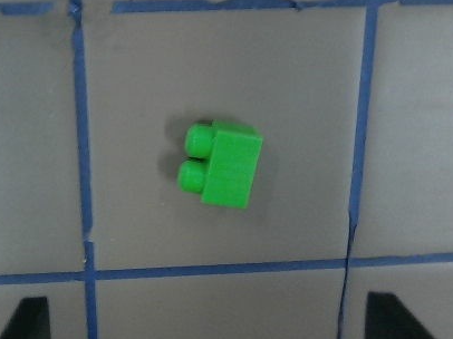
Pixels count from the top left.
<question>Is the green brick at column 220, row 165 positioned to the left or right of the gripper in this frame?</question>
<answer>right</answer>
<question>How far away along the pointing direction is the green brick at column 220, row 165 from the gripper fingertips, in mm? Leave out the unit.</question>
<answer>255</answer>
